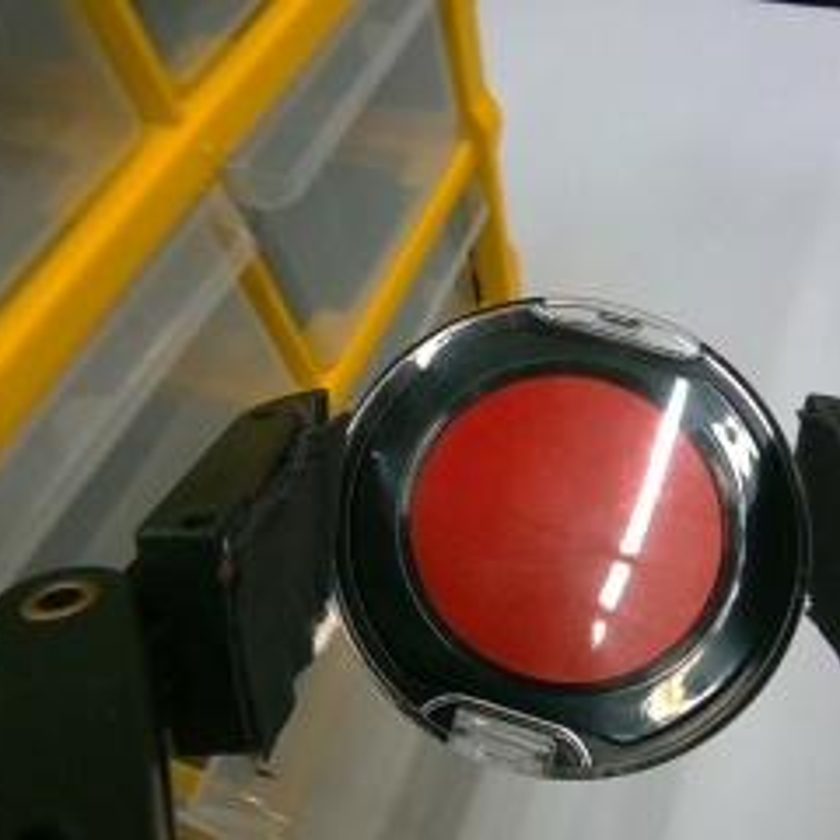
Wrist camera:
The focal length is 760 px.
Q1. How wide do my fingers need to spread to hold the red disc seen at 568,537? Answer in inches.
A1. Looks like 1.4 in.

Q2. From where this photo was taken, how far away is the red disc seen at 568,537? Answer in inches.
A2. It's about 3.3 in away.

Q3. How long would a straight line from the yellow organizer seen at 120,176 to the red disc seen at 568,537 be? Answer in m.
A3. It comes to 0.120 m.

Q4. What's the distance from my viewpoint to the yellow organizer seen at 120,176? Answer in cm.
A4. Approximately 14.8 cm.

